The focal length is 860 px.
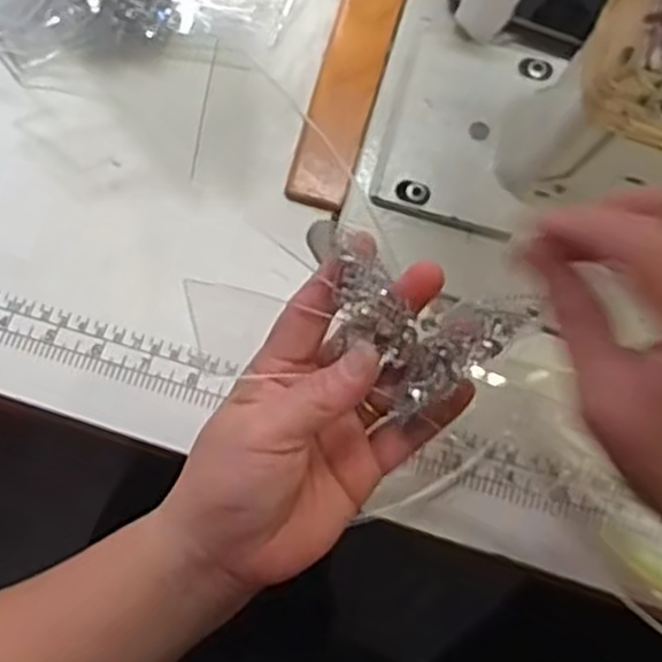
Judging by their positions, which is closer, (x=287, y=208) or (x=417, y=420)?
(x=417, y=420)

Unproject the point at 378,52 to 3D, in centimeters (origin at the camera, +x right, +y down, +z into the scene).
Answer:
(2.7, -15.6, 47.4)

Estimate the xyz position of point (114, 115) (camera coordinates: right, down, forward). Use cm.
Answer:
(-12.3, -12.2, 47.3)

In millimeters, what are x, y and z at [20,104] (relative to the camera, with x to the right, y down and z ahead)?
(-177, -129, 471)

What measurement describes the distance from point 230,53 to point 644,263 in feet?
0.988

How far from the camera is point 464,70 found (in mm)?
463

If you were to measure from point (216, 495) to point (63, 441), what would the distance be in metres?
0.832

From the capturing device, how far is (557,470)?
16.82 inches

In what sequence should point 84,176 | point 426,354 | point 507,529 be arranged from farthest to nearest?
point 84,176
point 507,529
point 426,354

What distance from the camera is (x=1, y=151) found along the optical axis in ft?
1.514

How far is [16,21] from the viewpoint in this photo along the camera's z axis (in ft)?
1.530

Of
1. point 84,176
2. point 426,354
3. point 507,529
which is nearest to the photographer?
point 426,354

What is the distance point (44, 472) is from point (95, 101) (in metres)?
0.763

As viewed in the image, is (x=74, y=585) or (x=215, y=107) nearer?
(x=74, y=585)

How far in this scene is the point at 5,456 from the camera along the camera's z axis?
112.6 cm

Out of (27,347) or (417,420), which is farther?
(27,347)

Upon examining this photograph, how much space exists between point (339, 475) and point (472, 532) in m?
0.088

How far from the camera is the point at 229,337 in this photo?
43.8 cm

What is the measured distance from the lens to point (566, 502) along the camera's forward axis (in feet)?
1.391

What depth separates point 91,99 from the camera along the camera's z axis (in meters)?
0.474

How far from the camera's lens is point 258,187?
460mm

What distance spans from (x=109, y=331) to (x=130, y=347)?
0.014 m

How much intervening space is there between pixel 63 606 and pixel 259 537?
0.098 meters
